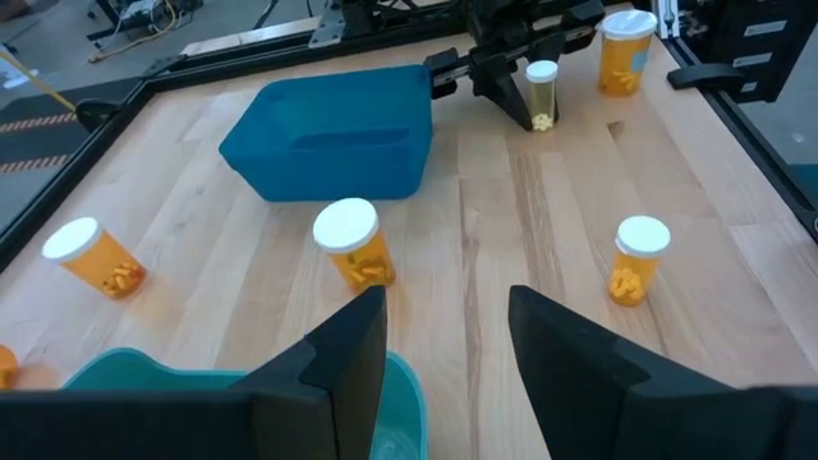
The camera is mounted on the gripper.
> Shift the hand to face the teal bin at (x=123, y=369): how much over and up or down? Answer in a sentence.
Getting the TCP in line with the teal bin at (x=123, y=369) takes 6.9 inches to the left and 3.8 inches down.
> fingertips to the teal bin at (x=123, y=369), forward component along the approach axis only? Answer in a sentence.
The gripper's remaining advance to be level with the teal bin at (x=123, y=369) is 3.8 inches.
